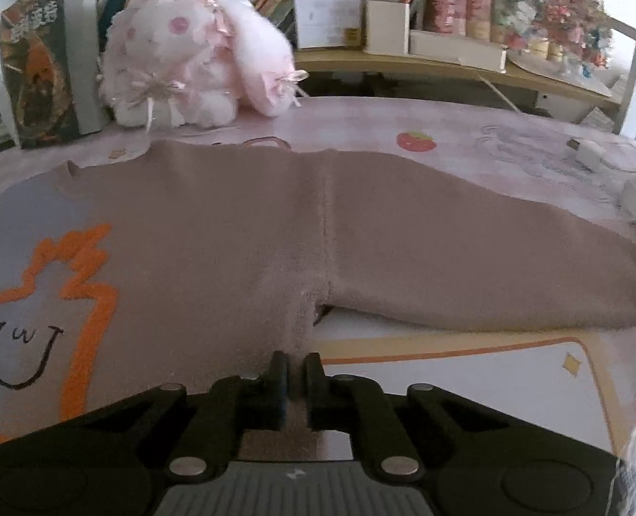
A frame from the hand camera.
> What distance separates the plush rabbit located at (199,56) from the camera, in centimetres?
28.9 cm.
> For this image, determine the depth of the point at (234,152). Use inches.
11.0 in.
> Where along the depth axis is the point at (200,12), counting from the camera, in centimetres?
26.7 cm.
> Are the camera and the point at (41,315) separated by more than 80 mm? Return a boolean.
True
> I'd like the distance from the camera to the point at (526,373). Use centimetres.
16.1 cm.
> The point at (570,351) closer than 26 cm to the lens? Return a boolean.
True
